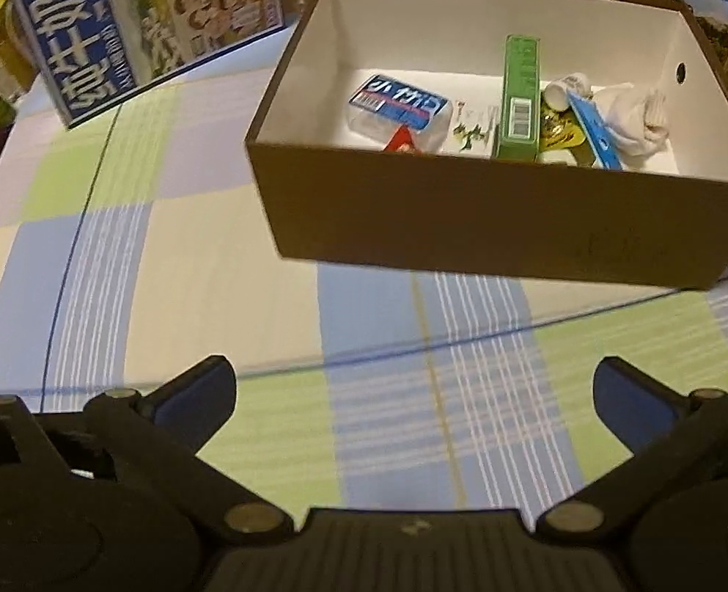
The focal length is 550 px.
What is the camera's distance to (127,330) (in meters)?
0.384

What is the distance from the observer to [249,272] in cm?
40.5

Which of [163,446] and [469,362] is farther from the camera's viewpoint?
[469,362]

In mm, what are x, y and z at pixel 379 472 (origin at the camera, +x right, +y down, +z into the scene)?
(8, 108, 323)

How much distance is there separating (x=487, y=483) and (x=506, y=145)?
24.3 cm

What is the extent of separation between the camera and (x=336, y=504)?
0.314 metres

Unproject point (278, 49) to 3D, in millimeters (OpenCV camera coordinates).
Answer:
(-100, -269, 557)

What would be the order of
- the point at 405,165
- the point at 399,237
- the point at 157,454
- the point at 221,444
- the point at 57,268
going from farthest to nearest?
the point at 57,268
the point at 399,237
the point at 221,444
the point at 405,165
the point at 157,454

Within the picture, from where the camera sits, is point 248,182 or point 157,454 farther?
point 248,182

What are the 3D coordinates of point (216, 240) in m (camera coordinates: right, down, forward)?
(-0.117, -0.042, 0.422)

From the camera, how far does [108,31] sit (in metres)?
0.452

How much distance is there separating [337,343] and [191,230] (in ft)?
0.524

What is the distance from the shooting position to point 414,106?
44.4 cm

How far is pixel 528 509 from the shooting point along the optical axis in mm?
301

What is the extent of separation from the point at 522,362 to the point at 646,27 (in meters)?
0.339

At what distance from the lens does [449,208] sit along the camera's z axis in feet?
1.086

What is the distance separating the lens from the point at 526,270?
1.232 ft

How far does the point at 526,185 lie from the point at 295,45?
20.6 cm

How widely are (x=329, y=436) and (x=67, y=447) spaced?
0.854 ft

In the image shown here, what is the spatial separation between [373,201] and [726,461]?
0.280 m

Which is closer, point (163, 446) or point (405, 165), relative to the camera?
point (163, 446)

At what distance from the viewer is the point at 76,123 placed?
1.664ft

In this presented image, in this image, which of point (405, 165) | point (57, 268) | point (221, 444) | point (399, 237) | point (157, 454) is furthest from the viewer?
point (57, 268)
